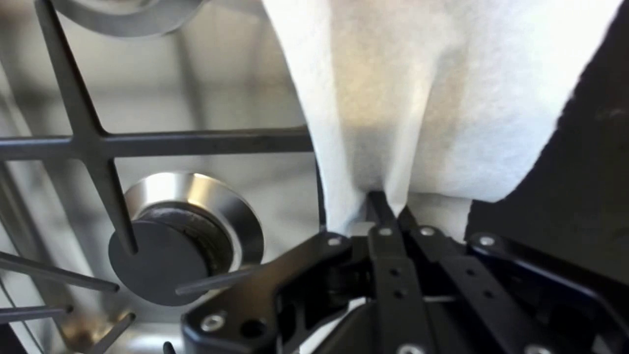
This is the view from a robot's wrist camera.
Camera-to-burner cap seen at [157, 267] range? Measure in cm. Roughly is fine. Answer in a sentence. The burner cap seen at [157, 267] sits 27 centimetres from the camera.
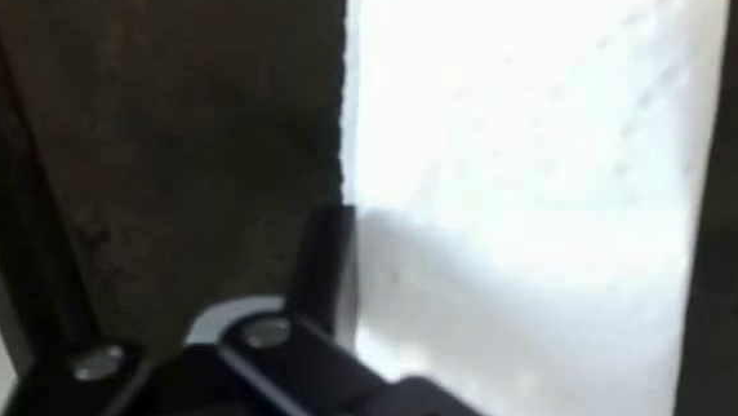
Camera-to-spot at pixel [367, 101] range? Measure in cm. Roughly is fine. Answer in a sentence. The spot at pixel [367, 101] sits 16 centimetres from the camera.
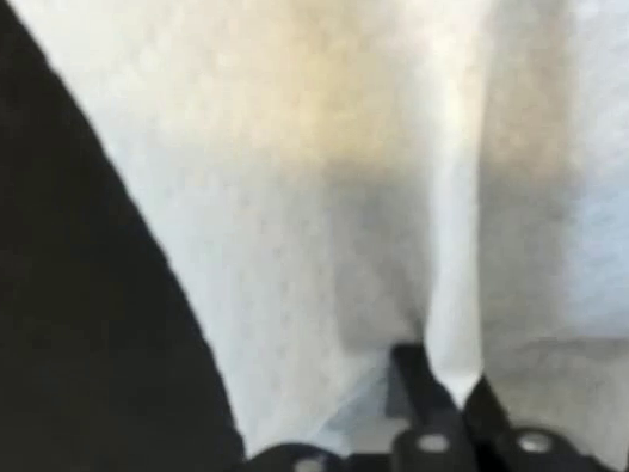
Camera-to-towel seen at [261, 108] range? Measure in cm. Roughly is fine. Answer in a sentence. The towel seen at [261, 108] sits 14 centimetres from the camera.
